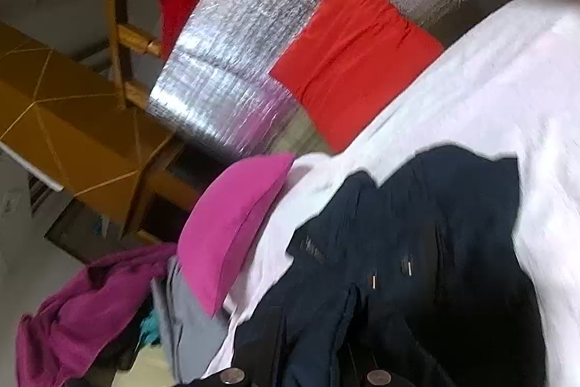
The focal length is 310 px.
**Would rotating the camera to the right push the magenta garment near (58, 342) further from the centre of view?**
Yes.

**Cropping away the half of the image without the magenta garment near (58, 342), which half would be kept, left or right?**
Left.

